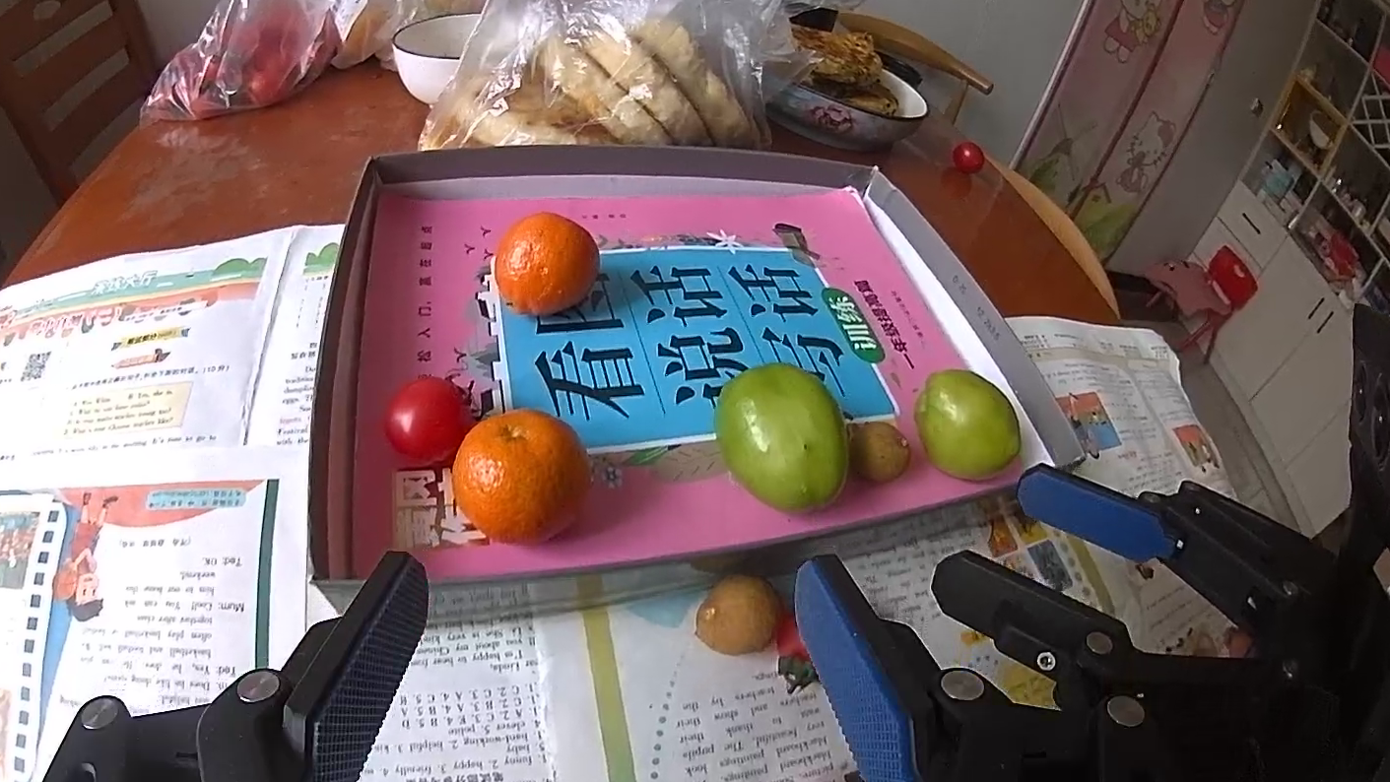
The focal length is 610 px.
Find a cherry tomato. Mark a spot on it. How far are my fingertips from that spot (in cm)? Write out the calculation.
Where the fingertips would meet: at (615, 559), depth ≈ 13.1 cm
Cherry tomato: at (424, 418), depth ≈ 19.0 cm
Forward = object depth - fingertip depth = 19.0 - 13.1 = 5.9 cm
Right of the fingertips ≈ -6.2 cm
Down from the fingertips ≈ -2.9 cm
Total distance = sqrt(forward^2 + right^2 + down^2) = sqrt(5.9^2 + (-6.2)^2 + (-2.9)^2) = 9.0 cm
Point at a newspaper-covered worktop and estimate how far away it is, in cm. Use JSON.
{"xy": [136, 418], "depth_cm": 20.5}
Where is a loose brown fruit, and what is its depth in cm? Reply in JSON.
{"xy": [736, 612], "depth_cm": 17.2}
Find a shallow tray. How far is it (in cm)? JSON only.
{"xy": [333, 358], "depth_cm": 20.1}
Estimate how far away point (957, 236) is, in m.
0.395
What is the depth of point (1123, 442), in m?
0.280
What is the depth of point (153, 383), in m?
0.217
